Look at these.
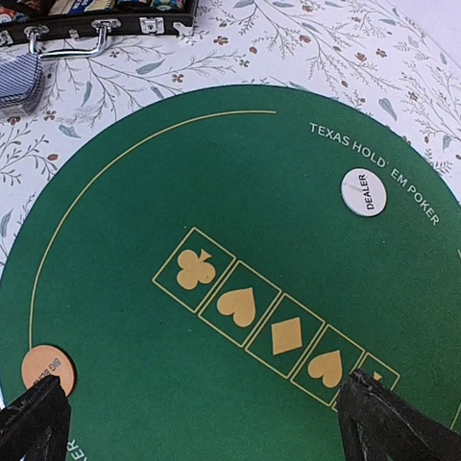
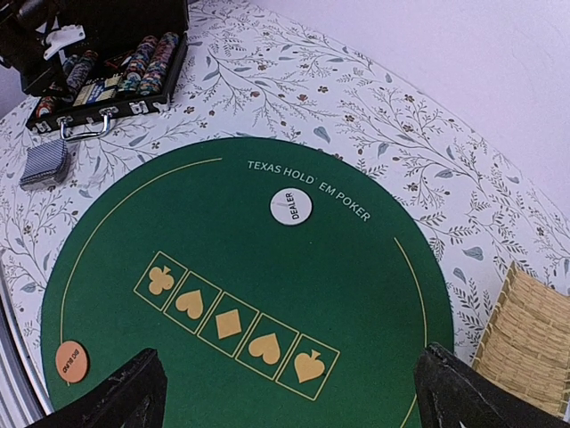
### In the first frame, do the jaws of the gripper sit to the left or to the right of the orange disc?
Right.

